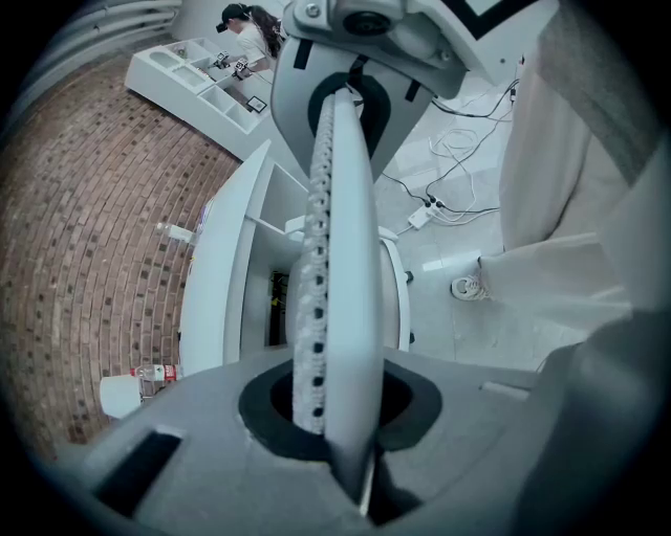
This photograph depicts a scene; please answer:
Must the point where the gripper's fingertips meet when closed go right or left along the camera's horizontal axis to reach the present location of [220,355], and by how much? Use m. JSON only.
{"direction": "left", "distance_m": 0.275}

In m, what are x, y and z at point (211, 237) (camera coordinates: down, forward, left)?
(-0.111, 0.546, 0.508)

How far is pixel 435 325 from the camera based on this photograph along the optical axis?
0.674 meters

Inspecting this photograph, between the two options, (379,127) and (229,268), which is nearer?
(379,127)

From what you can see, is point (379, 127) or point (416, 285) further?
point (416, 285)

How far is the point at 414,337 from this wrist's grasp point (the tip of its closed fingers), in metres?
0.785

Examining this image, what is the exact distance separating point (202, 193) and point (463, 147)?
74.16 inches

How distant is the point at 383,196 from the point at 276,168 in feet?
2.329

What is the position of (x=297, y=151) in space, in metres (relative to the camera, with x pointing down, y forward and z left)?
(-0.075, 0.090, 0.025)

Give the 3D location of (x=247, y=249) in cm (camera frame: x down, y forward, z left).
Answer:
(-4.7, 47.2, 28.3)

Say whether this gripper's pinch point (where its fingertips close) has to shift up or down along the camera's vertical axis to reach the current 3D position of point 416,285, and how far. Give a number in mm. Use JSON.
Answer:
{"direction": "down", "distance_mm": 58}

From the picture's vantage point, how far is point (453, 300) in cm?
65.9

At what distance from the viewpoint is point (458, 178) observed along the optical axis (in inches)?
30.24

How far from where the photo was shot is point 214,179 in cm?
96.4

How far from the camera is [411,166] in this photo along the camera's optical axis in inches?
37.50

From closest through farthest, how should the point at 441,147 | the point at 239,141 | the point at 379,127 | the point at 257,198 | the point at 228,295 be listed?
the point at 379,127 < the point at 228,295 < the point at 257,198 < the point at 441,147 < the point at 239,141

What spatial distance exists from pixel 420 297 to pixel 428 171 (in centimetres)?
83.0

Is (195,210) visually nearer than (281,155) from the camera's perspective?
Yes

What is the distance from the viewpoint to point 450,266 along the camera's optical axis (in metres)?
0.710

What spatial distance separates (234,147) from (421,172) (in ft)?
4.834

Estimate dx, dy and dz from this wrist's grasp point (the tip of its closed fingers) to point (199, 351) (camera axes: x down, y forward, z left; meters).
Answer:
(0.219, 0.256, 0.431)

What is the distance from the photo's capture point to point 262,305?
0.903 m

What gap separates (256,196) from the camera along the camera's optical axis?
0.513 metres

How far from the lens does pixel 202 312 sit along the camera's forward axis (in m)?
0.405

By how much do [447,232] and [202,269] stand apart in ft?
3.812

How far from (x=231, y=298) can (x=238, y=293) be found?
34 millimetres

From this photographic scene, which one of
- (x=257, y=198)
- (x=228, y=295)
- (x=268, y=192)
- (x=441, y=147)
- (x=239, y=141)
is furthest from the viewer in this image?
(x=239, y=141)
